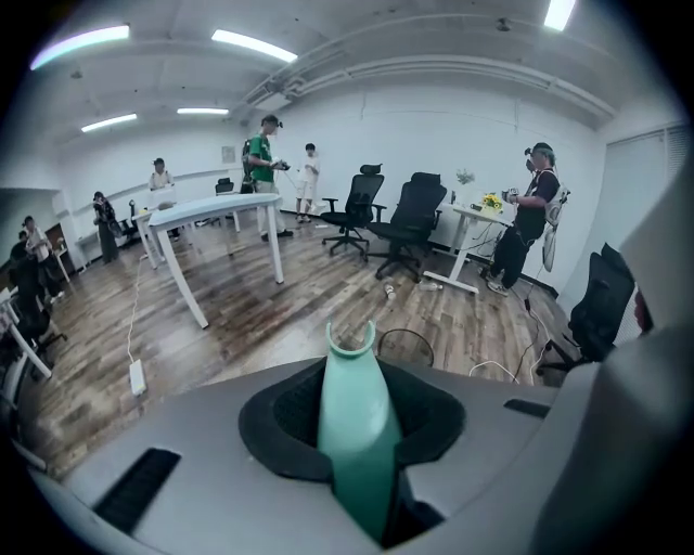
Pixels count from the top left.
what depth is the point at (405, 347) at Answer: approx. 0.87 meters
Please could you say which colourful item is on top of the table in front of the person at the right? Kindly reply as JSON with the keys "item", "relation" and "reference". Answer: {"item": "yellow flowers", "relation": "on", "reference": "white table"}
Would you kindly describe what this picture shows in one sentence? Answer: A wide-angle view of a bright white room with several people standing around, tables and black office chairs, and a smooth green object in the foreground by the gripper.
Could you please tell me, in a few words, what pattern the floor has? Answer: Wood-plank pattern
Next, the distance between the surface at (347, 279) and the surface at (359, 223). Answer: approx. 0.82 meters
